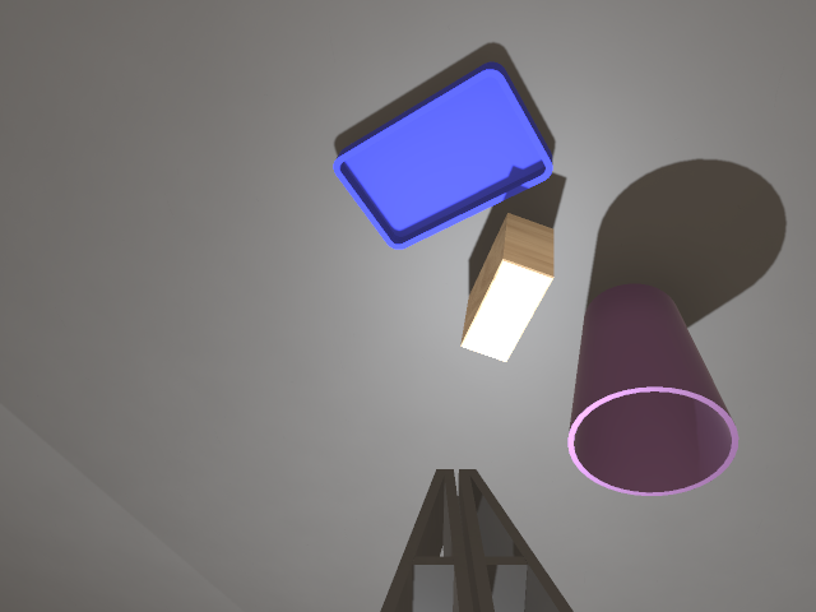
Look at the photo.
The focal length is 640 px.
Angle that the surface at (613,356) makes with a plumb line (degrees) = 7 degrees
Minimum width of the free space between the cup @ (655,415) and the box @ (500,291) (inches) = 1.4 inches
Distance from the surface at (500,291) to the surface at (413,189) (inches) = 3.1 inches
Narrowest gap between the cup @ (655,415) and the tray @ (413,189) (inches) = 3.4 inches
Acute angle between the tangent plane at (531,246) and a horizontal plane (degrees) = 90 degrees
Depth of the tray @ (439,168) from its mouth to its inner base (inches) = 0.3 inches
